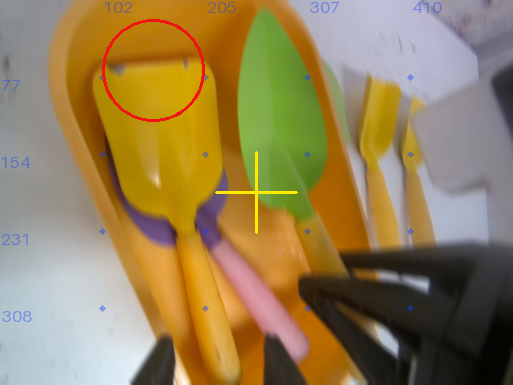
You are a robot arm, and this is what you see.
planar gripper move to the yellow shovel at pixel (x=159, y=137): left 4 cm; up 6 cm
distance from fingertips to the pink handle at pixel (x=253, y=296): 8 cm
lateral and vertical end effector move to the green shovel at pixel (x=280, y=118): right 3 cm; up 7 cm
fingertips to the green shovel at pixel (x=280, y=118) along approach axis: 9 cm
